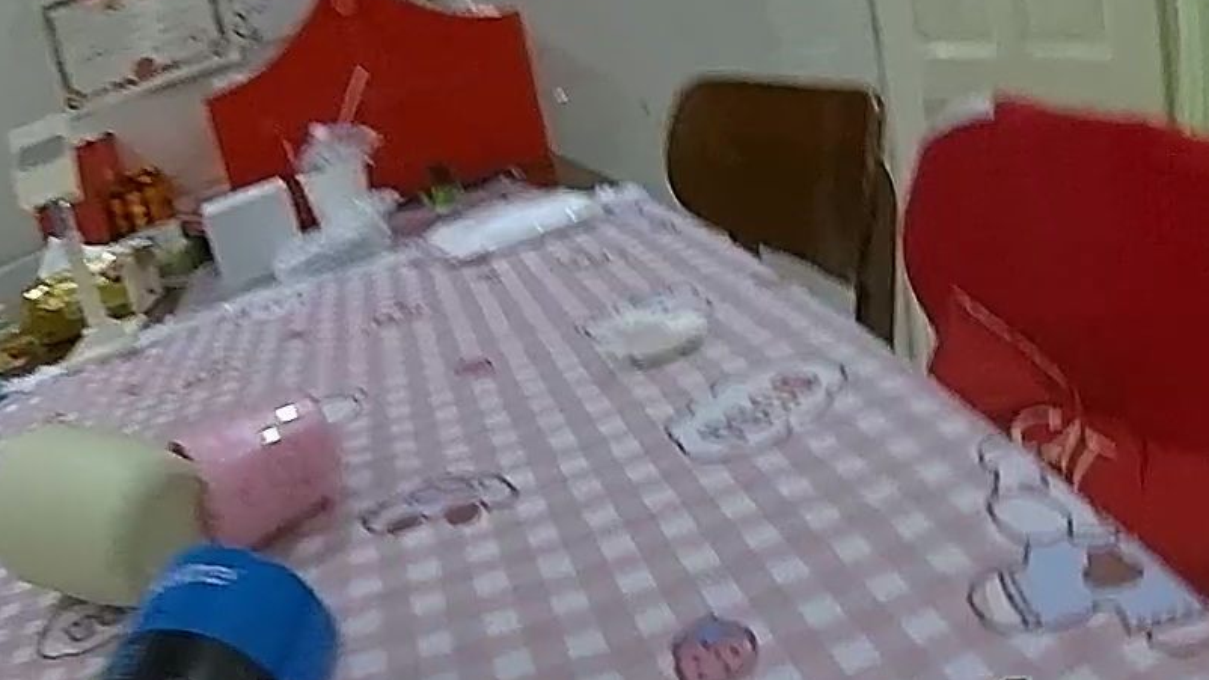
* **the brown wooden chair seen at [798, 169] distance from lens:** 0.80 metres.
